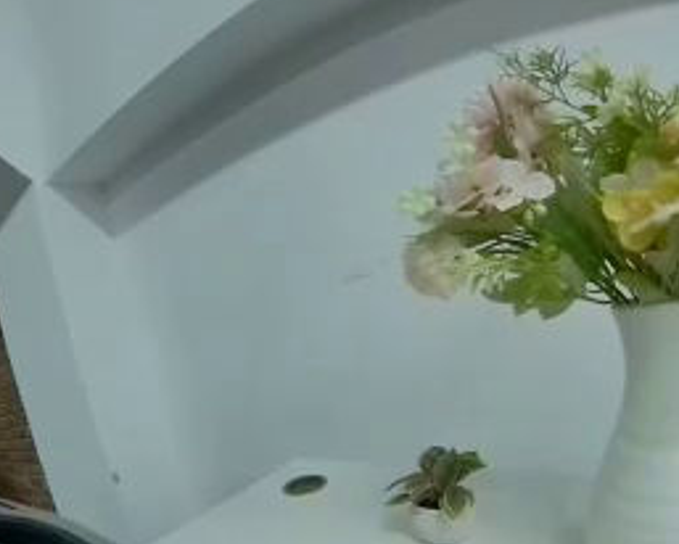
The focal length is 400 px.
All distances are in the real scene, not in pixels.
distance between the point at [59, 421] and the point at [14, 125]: 70.6 cm
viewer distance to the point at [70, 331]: 70.4 cm
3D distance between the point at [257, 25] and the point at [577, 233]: 57.7 cm
